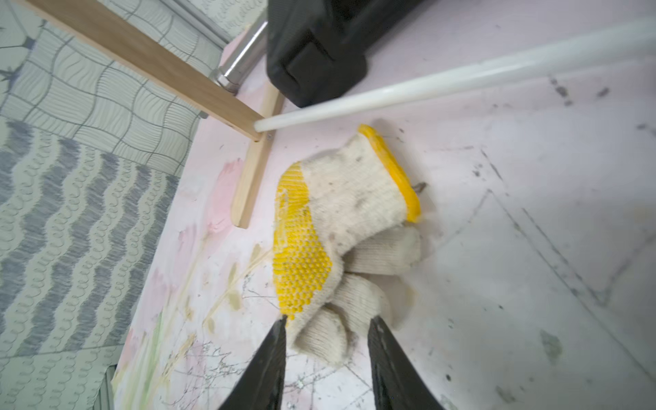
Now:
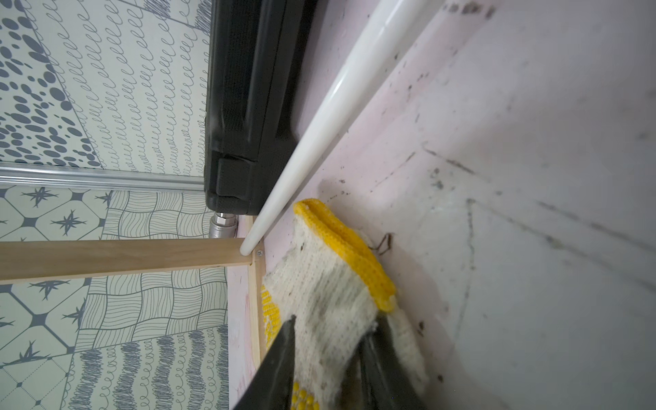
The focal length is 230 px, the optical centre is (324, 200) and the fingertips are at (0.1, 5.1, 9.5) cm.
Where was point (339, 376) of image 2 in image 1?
[356, 243]
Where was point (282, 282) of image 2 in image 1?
[323, 173]
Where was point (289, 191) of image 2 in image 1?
[355, 110]
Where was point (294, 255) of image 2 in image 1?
[342, 160]
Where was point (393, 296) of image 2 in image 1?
[417, 217]
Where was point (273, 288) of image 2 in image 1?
[311, 173]
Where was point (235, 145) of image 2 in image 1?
[331, 41]
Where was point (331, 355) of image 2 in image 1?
[356, 230]
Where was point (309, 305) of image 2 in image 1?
[348, 197]
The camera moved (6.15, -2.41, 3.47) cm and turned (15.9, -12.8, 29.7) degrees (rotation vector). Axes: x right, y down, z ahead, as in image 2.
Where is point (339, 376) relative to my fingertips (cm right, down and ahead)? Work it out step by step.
Match in image 1: (356, 243)
Lens distortion: small
Corrected for the turn = (356, 243) rotated by (-15.9, 12.8, -29.7) degrees = (453, 277)
Disparity in x = 453 − 339 = 114 px
Pixels from centre = 453 − 324 = 129 px
Depth = (focal length × move right − pixels from centre × move ahead) / disparity = (230 × 6.15 − 129 × 3.47) / 114 = (1414.5 − 447.63) / 114 = 966.87 / 114 = 8.5 cm
Right of the camera ≈ 0.6 cm
Down from the camera ≈ 6.0 cm
Offset = (right, down, depth) − fingertips = (0.6, 6.0, 8.5) − (0.1, 5.1, 9.5) = (0.5, 0.9, -1.0) cm
Would the fingertips close on that exact spot? yes
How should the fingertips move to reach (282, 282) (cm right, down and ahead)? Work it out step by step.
Match in image 1: (323, 173)
Lens distortion: small
Corrected for the turn = (323, 173) rotated by (-15.9, 12.8, -29.7) degrees = (376, 225)
Disparity in x = 376 − 282 = 94 px
Pixels from centre = 376 − 324 = 52 px
Depth = (focal length × move right − pixels from centre × move ahead) / disparity = (230 × 6.15 − 52 × 3.47) / 94 = (1414.5 − 180.44) / 94 = 1234.06 / 94 = 13.1 cm
Right of the camera ≈ -2.4 cm
Down from the camera ≈ 4.3 cm
Offset = (right, down, depth) − fingertips = (-2.4, 4.3, 13.1) − (0.1, 5.1, 9.5) = (-2.5, -0.8, 3.6) cm
Would the fingertips close on that exact spot? no
